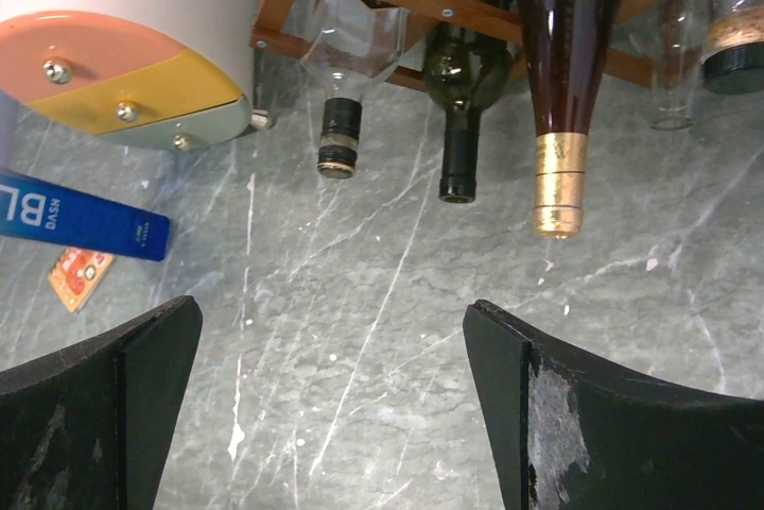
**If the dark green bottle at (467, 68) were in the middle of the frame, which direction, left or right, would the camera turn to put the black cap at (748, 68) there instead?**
right

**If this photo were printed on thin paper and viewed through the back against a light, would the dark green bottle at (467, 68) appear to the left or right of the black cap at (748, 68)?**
right

